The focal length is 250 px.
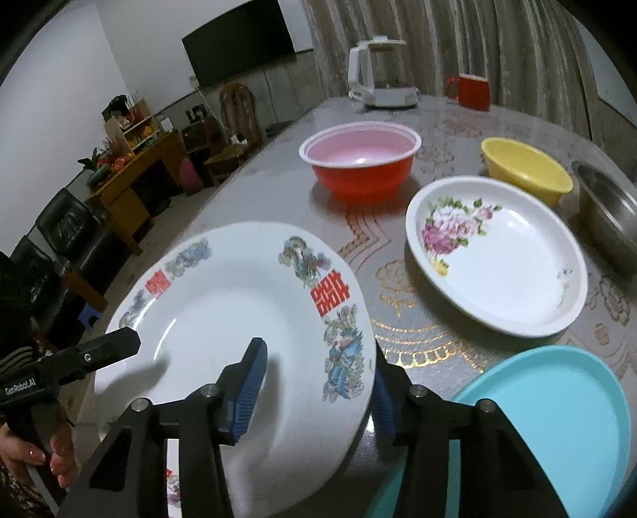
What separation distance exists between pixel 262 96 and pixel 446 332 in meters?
2.229

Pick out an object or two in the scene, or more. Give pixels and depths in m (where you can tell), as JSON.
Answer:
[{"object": "yellow bowl", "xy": [526, 167]}, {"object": "white kettle", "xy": [378, 76], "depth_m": 0.374}, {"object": "light blue plate", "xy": [550, 418]}, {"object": "red bowl", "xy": [362, 159]}, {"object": "steel bowl", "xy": [609, 211]}, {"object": "red mug", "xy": [470, 92]}]

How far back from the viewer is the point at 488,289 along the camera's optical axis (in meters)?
0.135

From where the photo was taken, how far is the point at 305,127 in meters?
0.425

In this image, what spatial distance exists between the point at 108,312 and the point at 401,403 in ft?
7.660

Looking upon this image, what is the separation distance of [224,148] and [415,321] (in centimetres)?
241.2

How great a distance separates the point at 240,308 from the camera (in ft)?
0.539

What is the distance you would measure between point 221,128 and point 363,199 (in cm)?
237.6

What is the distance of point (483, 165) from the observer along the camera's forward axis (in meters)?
0.229

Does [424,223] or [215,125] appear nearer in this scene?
[424,223]

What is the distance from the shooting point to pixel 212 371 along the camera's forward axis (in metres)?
0.142

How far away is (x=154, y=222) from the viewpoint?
2.233 meters

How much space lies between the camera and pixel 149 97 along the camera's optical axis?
1.734 metres

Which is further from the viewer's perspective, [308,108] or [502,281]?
[308,108]

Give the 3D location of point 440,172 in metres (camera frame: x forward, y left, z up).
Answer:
(0.233, -0.145, 0.121)

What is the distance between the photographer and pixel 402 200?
0.698 ft

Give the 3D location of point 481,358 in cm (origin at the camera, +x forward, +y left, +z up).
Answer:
(11.2, -9.8, -4.6)
